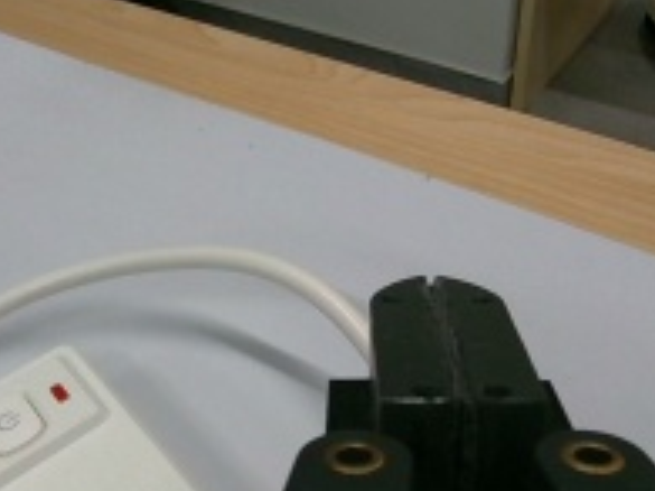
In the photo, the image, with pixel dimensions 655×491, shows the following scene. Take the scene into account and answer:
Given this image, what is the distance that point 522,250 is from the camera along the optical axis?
260mm

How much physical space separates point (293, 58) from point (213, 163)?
0.445 ft

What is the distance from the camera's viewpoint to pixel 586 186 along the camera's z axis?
0.32 m

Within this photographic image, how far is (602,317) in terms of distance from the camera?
0.23 metres

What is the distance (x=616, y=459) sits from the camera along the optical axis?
0.226 feet

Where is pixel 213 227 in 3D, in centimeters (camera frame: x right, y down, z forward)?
(-4.3, -0.7, 28.1)

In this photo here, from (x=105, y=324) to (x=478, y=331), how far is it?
0.590ft

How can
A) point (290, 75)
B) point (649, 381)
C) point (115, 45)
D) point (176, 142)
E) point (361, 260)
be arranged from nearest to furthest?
point (649, 381)
point (361, 260)
point (176, 142)
point (290, 75)
point (115, 45)

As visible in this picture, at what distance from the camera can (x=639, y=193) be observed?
12.36 inches

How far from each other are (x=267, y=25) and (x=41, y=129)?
1433mm

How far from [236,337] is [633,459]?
0.18m

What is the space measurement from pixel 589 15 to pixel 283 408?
166.8 cm

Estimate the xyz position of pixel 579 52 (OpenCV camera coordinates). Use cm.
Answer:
(58.7, -44.7, 169.1)

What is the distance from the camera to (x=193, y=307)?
0.25m

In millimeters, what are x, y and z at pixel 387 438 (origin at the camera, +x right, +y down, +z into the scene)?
(6, 20, 73)

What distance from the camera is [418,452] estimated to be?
77 millimetres

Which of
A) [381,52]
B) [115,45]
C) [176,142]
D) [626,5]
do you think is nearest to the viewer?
[176,142]

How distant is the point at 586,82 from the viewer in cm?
159.4

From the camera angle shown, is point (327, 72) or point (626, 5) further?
point (626, 5)

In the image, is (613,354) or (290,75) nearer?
(613,354)

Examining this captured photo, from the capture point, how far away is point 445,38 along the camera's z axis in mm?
1465

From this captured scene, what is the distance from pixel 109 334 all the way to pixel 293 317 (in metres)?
0.06

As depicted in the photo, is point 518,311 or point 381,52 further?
point 381,52
